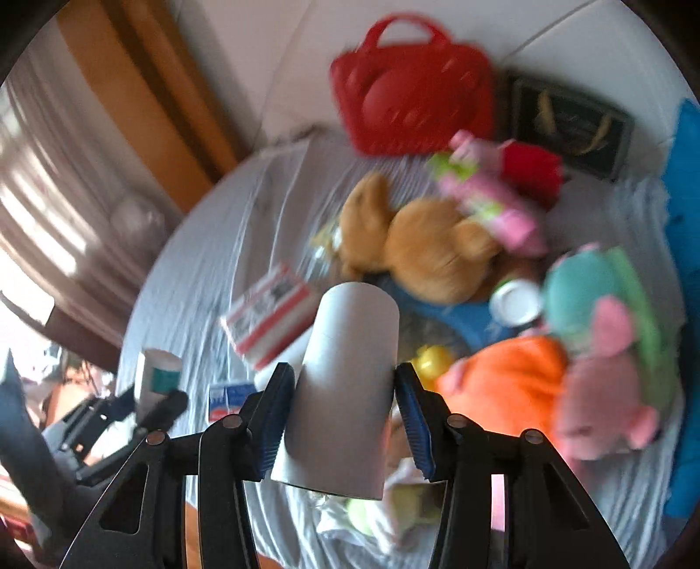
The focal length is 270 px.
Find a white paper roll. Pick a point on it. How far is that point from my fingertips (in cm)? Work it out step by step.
Where the fingertips would meet: pixel (347, 371), depth ≈ 12.9 cm
White paper roll: pixel (346, 385), depth ≈ 10.0 cm
Ahead = object depth − fingertip depth = 10.0 − 12.9 = -2.9 cm
Right of the fingertips ≈ -0.1 cm
Down from the fingertips ≈ -0.2 cm
Distance = √(ahead² + right² + down²) = √((-2.9)² + (-0.1)² + (-0.2)²) = 2.9 cm
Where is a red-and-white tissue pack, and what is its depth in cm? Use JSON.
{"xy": [267, 315], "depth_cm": 29.7}
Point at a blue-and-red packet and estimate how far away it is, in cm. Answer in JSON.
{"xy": [230, 401], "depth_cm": 28.0}
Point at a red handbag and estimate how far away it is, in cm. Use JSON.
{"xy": [416, 92], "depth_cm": 32.8}
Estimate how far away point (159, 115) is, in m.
0.505
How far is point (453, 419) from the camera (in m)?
0.075
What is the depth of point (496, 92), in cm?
35.0
